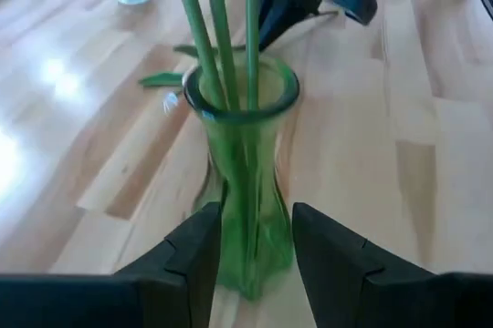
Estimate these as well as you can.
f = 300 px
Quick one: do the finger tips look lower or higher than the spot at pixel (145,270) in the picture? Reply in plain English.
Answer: In the picture, the finger tips appear higher than the spot at pixel (145,270).
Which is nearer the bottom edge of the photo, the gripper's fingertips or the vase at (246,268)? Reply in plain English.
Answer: The vase at (246,268) is closer to the bottom edge than the gripper's fingertips.
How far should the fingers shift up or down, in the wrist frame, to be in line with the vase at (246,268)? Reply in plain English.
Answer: Nudge it 5.7 centimeters down.
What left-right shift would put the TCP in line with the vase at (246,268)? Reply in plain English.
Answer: 0.3 centimeters left to line up with the vase at (246,268).
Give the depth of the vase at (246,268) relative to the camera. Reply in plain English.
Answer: It's 16.9 centimeters away.
